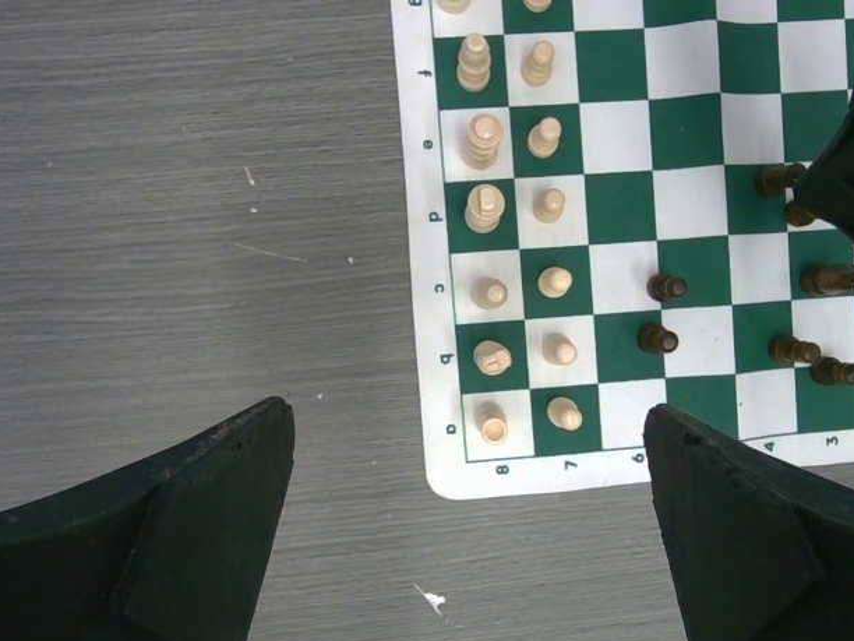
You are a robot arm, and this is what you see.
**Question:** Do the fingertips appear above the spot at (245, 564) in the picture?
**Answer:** yes

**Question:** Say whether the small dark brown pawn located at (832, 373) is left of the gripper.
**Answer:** no

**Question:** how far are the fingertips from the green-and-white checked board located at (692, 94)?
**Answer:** about 25.1 centimetres

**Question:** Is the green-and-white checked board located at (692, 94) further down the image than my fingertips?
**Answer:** no

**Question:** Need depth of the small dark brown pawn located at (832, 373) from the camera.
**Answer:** about 31.8 centimetres

